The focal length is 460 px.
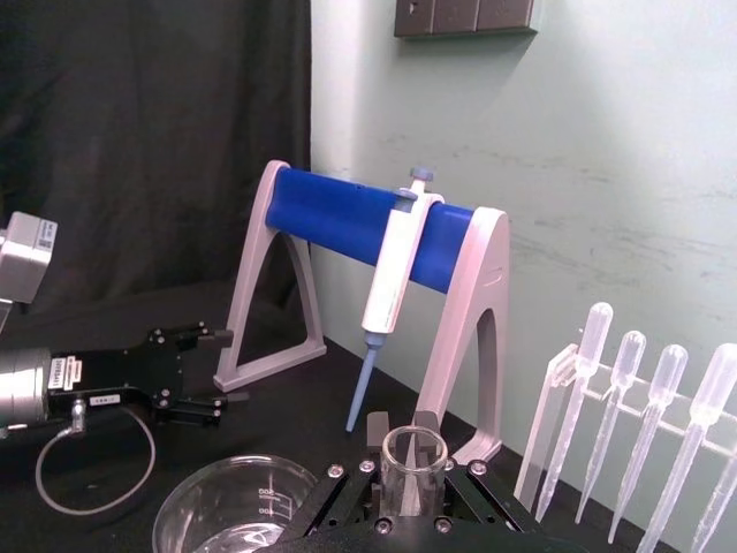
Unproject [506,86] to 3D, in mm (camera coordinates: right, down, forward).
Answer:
(222, -307, 725)

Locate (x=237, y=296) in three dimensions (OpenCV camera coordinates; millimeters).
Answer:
(-156, 23, 545)

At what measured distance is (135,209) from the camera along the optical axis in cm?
75.6

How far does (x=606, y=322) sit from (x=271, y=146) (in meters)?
0.747

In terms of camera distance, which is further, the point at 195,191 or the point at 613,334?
the point at 195,191

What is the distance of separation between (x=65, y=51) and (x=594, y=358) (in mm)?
758

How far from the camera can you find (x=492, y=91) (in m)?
0.744

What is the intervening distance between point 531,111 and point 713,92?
0.232m

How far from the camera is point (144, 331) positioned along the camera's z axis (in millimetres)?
688

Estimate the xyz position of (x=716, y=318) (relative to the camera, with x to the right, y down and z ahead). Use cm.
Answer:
(46.0, 5.4, 59.2)

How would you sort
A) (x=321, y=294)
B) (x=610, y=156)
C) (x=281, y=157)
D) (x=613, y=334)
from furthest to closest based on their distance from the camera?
1. (x=321, y=294)
2. (x=281, y=157)
3. (x=613, y=334)
4. (x=610, y=156)

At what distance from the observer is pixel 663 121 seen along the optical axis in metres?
0.585

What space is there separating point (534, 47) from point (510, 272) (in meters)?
0.357

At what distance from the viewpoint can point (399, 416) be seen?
1.814 ft

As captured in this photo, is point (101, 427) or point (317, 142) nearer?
point (101, 427)

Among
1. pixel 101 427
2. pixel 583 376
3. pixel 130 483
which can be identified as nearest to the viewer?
pixel 583 376

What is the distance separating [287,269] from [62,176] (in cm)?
47.5

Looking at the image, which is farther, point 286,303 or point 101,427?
point 286,303

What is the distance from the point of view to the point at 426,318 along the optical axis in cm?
96.3

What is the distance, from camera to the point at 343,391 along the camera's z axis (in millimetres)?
592

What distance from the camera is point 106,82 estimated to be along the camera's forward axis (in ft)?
2.201

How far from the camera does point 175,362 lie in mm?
402

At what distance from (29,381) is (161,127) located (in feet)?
1.738
